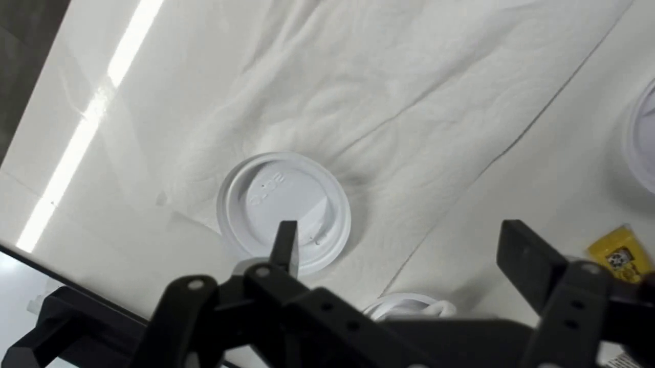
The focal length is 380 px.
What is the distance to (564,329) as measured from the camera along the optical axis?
0.270ft

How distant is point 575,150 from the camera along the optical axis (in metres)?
0.235

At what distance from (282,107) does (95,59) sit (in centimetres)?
13.4

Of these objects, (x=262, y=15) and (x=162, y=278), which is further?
(x=162, y=278)

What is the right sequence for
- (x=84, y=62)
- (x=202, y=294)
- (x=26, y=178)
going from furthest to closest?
(x=26, y=178), (x=84, y=62), (x=202, y=294)

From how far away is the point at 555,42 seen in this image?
0.215 metres

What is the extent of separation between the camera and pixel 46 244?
313mm

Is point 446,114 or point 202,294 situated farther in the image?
point 446,114

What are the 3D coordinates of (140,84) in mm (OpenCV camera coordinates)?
(-131, -71, 259)

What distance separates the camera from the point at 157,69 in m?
0.254

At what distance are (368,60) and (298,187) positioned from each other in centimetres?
9.9

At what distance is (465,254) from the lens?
0.885 feet

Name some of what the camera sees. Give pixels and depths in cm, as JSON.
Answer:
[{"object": "yellow packet", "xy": [621, 256], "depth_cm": 24.9}, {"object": "round white lid", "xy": [281, 199], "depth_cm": 27.3}]

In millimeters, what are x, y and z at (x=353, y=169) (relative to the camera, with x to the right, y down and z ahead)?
(16, -12, 258)

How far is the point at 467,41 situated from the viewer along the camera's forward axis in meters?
0.220

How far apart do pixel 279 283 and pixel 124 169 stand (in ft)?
0.739

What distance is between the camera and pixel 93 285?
0.320 meters

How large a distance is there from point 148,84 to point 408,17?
0.584ft
